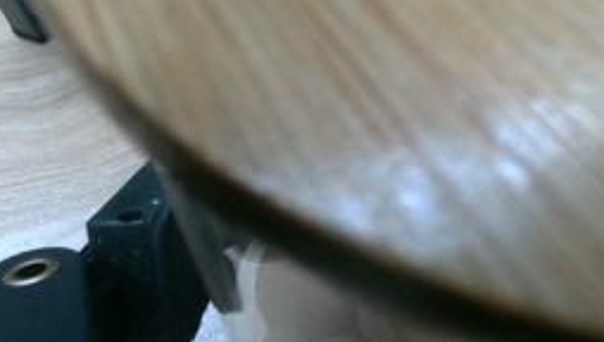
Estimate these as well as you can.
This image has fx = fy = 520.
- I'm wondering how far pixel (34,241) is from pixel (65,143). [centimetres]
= 3.8
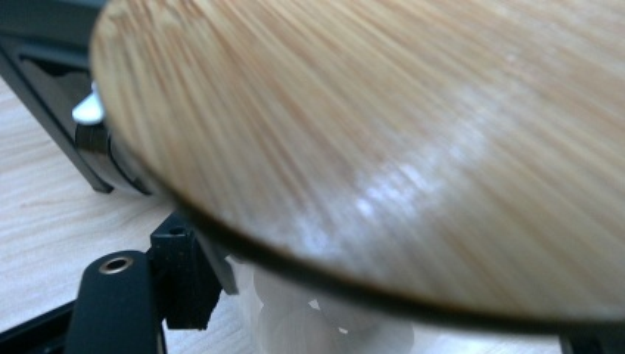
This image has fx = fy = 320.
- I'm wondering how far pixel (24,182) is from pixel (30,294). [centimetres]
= 8.7
